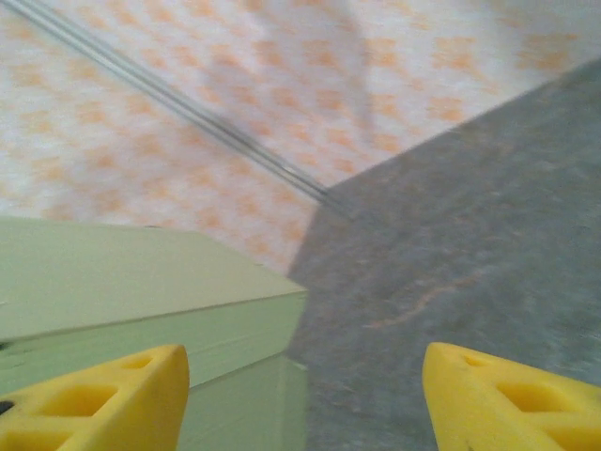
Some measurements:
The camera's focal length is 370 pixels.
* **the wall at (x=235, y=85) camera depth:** 686 mm
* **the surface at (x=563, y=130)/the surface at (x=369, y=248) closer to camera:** the surface at (x=563, y=130)
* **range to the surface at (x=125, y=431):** 64 mm
